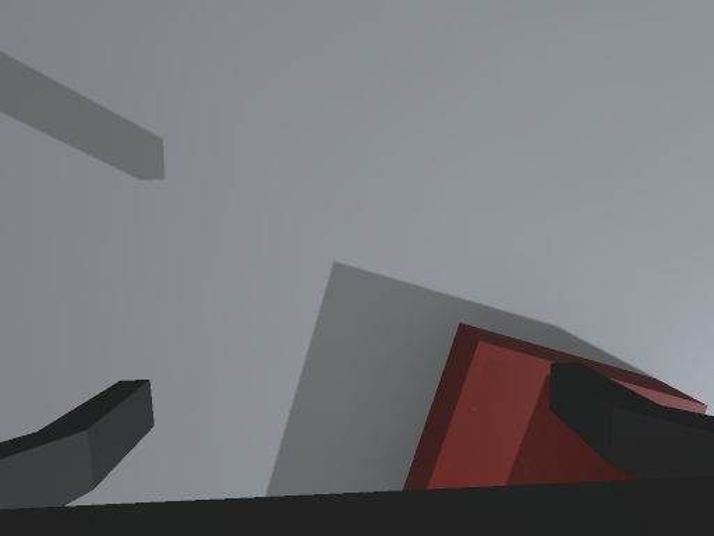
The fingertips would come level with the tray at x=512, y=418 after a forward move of 53mm.
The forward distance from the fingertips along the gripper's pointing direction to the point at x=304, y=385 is 55mm.
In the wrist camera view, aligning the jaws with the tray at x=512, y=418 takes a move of 67mm to the right and 35mm down.
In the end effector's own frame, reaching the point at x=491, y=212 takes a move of 55mm to the right, 49mm up and 54mm forward.
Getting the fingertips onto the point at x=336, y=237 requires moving 5mm to the left, 39mm up and 54mm forward.
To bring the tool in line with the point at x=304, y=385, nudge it left.
